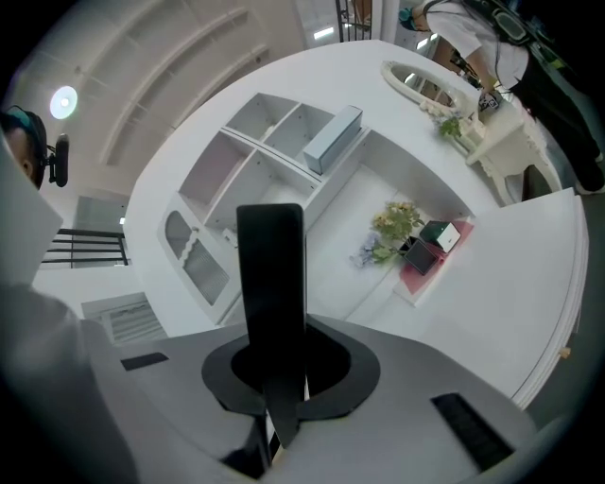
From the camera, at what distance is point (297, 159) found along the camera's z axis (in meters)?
0.719

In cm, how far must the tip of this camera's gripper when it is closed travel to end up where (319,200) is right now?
48.0

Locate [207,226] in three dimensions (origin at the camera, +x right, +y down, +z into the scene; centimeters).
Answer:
(-40.8, -6.7, 55.8)

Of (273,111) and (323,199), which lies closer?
(323,199)

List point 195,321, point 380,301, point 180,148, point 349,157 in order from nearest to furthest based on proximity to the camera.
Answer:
point 349,157
point 380,301
point 195,321
point 180,148

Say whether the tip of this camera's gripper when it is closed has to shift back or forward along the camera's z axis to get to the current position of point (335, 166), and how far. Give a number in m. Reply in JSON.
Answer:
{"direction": "forward", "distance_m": 0.328}

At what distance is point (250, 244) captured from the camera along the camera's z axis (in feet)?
0.216

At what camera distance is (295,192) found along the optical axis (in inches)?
28.13

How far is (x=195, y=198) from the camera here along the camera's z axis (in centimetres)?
72.3

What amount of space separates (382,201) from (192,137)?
1623 millimetres

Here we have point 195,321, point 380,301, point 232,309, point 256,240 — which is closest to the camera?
point 256,240

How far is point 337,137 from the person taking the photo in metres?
0.356

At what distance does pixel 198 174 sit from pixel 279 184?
45.8 cm

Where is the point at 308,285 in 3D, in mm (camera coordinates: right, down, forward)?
(38, 214, 688)

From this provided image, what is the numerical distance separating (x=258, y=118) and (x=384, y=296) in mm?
1169

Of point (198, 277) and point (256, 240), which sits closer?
point (256, 240)

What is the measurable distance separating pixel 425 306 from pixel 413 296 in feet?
0.207

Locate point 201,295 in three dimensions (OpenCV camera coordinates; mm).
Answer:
(-430, 233, 526)

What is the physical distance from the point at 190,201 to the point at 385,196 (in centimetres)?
99.4

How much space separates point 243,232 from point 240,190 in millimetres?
625

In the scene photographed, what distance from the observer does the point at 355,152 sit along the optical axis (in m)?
0.466

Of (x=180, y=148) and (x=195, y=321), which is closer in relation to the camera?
(x=195, y=321)

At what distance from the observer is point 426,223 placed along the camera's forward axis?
0.537m

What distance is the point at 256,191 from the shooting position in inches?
27.01

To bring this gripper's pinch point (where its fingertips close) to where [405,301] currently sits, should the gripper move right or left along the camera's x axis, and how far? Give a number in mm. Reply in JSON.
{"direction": "right", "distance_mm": 417}

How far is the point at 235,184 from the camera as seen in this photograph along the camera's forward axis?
0.550 meters

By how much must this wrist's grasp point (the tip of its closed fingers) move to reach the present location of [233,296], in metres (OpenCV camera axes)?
(-0.248, 0.152, 0.382)
